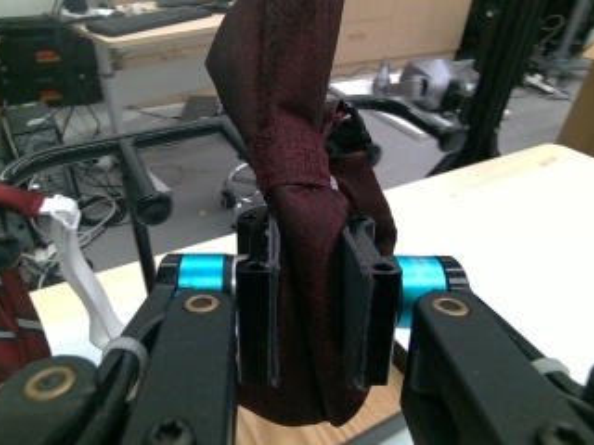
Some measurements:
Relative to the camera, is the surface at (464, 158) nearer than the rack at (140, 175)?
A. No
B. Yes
A. No

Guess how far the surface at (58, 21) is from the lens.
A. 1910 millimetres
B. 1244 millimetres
B. 1244 millimetres

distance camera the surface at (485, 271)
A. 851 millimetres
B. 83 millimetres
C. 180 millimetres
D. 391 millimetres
D. 391 millimetres

